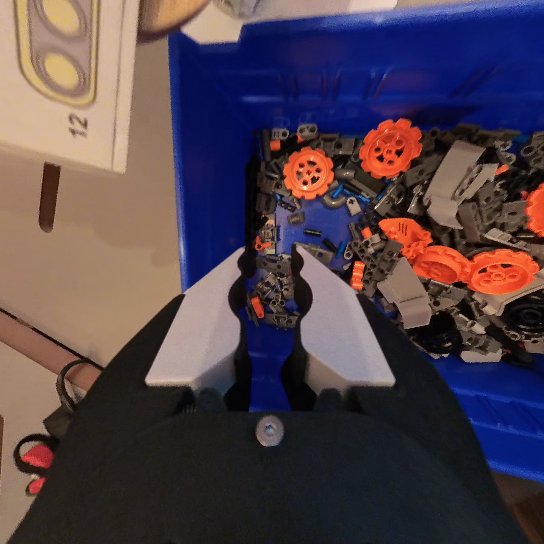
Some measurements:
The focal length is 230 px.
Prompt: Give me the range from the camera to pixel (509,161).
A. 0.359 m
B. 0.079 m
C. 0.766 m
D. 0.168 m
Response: D.

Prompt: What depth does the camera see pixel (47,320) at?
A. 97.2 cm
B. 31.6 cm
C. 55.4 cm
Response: B.

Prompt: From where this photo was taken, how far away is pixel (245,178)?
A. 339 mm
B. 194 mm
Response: B.

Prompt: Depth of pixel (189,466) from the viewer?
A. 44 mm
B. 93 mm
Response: A.

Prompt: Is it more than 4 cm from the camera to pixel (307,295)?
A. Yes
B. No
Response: A.

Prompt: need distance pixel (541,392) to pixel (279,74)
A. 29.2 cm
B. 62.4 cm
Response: A.

